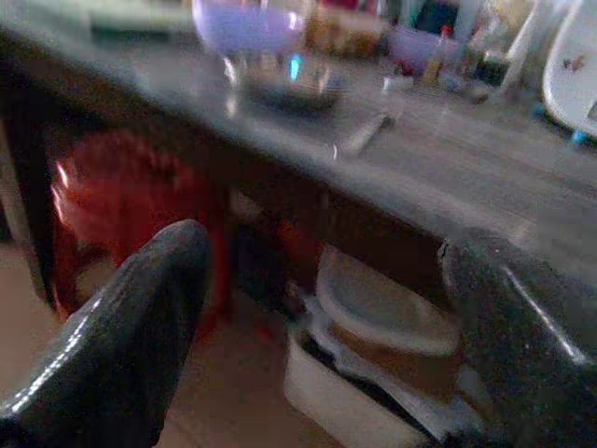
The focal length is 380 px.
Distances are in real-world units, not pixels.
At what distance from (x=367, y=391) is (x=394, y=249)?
0.477 meters

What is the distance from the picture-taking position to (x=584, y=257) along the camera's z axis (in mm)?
221

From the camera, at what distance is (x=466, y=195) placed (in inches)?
10.87

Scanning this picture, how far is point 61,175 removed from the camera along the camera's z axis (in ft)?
2.059

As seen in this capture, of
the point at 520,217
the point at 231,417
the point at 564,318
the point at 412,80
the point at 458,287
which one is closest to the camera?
the point at 564,318

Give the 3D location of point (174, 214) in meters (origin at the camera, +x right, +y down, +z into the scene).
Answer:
(-0.208, -0.008, 0.636)

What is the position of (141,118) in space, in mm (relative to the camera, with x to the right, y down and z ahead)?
(-160, -103, 385)

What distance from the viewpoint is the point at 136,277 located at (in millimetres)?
69

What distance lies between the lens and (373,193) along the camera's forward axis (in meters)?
0.262

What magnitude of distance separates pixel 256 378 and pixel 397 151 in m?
0.747

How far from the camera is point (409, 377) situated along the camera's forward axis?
2.172ft

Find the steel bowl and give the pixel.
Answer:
[290, 86]

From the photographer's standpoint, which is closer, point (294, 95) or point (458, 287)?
point (458, 287)

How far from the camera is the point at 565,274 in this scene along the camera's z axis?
0.677 feet

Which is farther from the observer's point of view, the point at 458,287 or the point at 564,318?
the point at 458,287

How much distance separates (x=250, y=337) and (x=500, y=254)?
38.57 inches

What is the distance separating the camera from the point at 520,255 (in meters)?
0.079
